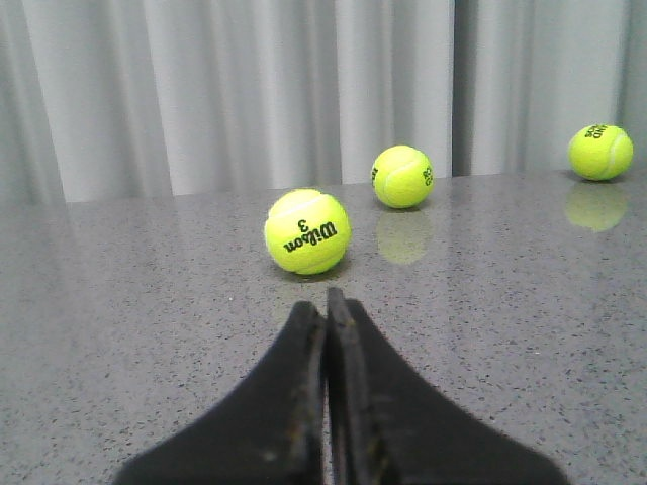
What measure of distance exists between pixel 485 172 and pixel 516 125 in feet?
0.247

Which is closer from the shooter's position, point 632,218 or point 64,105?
point 632,218

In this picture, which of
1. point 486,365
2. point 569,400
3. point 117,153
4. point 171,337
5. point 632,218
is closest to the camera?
point 569,400

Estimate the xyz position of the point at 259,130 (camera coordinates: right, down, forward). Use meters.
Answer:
(-0.086, -0.118, 0.653)

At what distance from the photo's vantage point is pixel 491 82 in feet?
2.080

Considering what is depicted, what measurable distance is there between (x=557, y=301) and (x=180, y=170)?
1.604ft

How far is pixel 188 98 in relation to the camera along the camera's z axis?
63.6 cm

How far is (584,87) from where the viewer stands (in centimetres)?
64.0

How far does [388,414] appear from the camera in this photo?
0.071 metres

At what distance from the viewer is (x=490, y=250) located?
1.373ft

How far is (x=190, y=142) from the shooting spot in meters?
0.652

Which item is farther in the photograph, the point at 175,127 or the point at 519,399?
the point at 175,127

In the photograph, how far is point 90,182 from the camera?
66.2cm

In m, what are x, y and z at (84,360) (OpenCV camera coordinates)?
(-0.145, 0.085, 0.303)

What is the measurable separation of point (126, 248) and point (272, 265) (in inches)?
6.44

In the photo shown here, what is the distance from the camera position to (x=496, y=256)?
1.334 feet

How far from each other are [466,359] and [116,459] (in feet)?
0.599

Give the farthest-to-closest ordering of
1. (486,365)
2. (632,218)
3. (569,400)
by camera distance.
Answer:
(632,218), (486,365), (569,400)

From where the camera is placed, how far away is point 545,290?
1.132 ft

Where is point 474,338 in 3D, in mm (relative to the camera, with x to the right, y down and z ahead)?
(89, 70, 295)

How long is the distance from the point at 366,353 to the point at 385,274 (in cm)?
29.9

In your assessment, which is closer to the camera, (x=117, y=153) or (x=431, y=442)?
(x=431, y=442)

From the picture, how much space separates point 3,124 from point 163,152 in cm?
20.4
